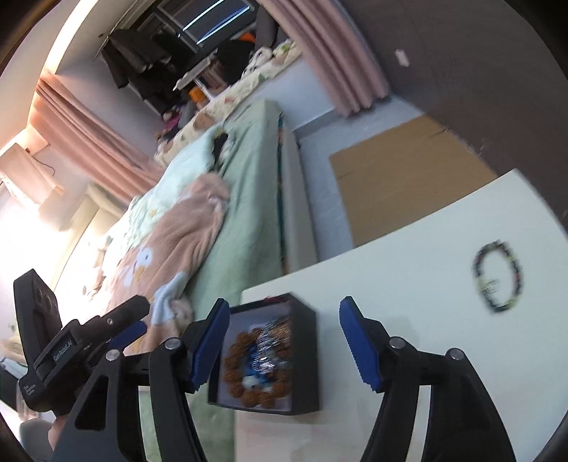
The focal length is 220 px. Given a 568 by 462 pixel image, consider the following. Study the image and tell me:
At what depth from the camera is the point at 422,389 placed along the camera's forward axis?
0.421 feet

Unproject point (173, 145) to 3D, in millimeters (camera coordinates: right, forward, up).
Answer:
(-959, 1641, 756)

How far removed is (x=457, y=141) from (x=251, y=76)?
1372 millimetres

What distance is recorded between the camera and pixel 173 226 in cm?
51.0

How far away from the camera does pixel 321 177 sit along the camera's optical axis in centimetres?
119.2

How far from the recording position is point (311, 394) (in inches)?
6.56

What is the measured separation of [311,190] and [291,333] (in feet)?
3.444

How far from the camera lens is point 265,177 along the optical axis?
661 mm

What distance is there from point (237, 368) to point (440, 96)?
122.1 centimetres

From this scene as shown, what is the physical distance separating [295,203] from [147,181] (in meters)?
1.674

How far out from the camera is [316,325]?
0.755 ft

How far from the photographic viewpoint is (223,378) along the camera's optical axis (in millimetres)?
200

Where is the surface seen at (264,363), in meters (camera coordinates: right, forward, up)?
(-0.021, 0.207, -0.143)

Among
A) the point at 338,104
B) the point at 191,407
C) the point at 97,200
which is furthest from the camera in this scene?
the point at 97,200

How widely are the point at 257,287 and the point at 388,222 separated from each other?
2.109 ft

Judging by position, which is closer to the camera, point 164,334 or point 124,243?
point 164,334

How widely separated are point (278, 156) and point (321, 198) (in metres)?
0.300

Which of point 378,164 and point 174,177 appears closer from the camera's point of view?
point 174,177

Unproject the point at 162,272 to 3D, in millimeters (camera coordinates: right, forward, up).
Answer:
(-259, 414, -86)

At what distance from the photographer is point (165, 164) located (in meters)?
1.751

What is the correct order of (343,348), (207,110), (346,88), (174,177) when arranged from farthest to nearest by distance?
(207,110) → (346,88) → (174,177) → (343,348)

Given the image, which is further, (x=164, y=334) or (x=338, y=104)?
(x=338, y=104)

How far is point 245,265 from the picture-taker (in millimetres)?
401
